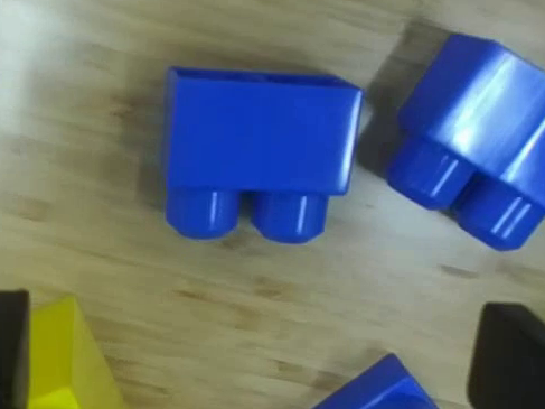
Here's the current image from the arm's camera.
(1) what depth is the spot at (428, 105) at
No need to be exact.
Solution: 0.30 meters
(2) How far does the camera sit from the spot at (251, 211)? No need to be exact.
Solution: 0.32 meters
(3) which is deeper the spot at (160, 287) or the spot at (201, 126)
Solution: The spot at (160, 287)
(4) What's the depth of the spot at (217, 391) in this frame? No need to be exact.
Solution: 0.35 meters
